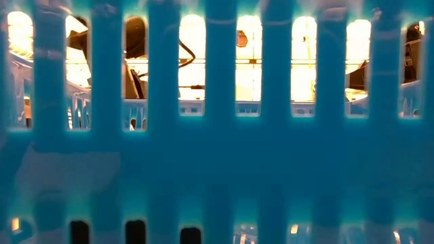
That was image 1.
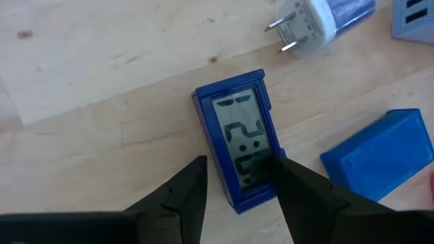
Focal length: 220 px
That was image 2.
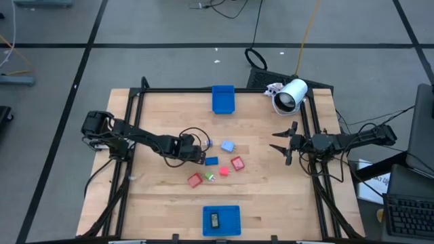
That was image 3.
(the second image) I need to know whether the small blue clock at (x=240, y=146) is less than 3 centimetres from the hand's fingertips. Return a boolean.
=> True
